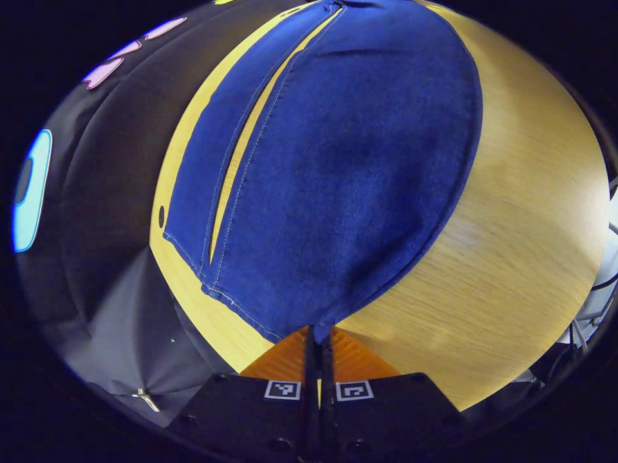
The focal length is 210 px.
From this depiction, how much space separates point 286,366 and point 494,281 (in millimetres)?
112

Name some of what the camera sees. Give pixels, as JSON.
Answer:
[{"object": "wooden table", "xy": [523, 212]}]

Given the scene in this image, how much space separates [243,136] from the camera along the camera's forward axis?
7.22 inches

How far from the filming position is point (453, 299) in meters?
0.082

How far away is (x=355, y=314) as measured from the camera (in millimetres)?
116

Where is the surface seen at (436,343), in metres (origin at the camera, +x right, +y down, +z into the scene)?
(0.072, 0.073, 0.085)

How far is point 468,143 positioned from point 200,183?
0.861 ft

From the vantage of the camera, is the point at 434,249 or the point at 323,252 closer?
the point at 434,249

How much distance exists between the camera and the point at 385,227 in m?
0.104

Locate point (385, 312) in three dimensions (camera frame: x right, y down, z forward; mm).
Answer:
(44, 53, 105)

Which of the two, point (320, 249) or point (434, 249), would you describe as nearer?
point (434, 249)

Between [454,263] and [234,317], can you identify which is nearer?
[454,263]

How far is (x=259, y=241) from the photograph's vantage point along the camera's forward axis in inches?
6.29

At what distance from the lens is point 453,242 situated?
0.084 meters

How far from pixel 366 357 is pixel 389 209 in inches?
3.51

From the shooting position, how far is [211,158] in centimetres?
21.1

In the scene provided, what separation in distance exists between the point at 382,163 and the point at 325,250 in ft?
0.223

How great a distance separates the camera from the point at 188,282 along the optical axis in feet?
0.872
